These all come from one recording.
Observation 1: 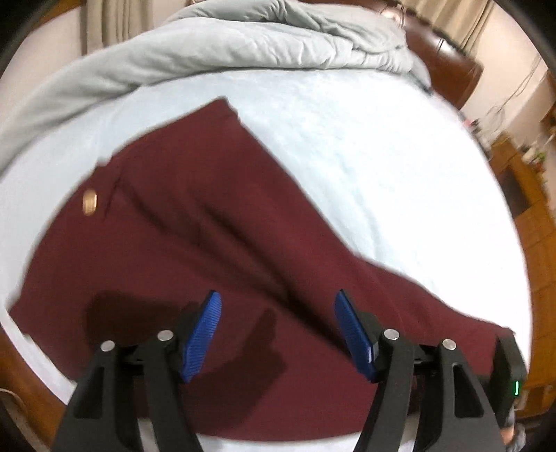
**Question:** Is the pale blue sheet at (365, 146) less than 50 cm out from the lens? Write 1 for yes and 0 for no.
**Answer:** 1

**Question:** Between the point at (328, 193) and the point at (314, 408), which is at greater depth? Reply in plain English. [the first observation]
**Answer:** The point at (328, 193).

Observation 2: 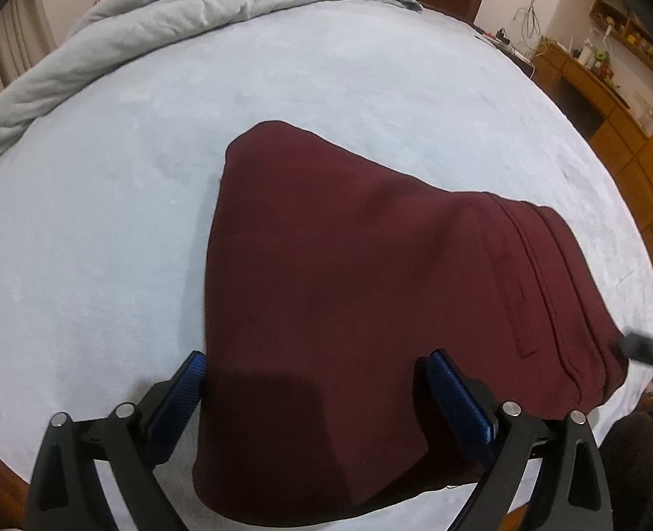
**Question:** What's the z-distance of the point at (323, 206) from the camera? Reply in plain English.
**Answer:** 15.5 cm from the camera.

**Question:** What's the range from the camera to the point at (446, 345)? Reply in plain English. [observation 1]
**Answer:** I'd say 6.0 cm.

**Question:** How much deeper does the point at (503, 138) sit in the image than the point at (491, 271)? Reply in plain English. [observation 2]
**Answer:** Around 19.2 cm deeper.

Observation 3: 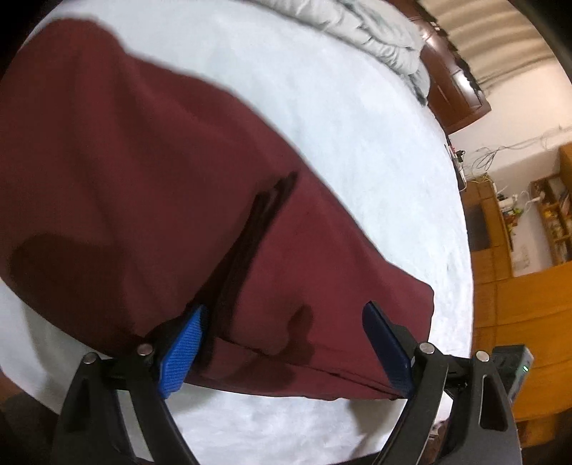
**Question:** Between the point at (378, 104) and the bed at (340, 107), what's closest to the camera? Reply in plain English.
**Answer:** It's the bed at (340, 107).

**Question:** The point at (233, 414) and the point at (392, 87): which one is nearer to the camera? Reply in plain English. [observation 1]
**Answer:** That would be the point at (233, 414).

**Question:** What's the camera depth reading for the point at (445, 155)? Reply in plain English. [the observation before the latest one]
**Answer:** Maybe 27.8 cm.

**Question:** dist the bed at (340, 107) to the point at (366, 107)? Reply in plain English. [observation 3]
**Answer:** Estimated: 13.9 cm.

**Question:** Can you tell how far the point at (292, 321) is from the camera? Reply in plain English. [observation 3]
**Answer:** 15.7 cm.

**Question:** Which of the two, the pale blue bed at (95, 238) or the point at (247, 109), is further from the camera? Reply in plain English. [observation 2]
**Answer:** Farther: the point at (247, 109)

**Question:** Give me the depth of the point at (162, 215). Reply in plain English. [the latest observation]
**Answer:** Somewhere near 12.7 cm.

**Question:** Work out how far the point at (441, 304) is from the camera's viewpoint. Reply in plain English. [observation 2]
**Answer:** Looks like 13.3 cm.

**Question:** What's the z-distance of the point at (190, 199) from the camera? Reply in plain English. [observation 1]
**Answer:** Its depth is about 18.6 cm.

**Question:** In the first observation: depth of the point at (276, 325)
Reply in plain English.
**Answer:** Roughly 17.5 cm.

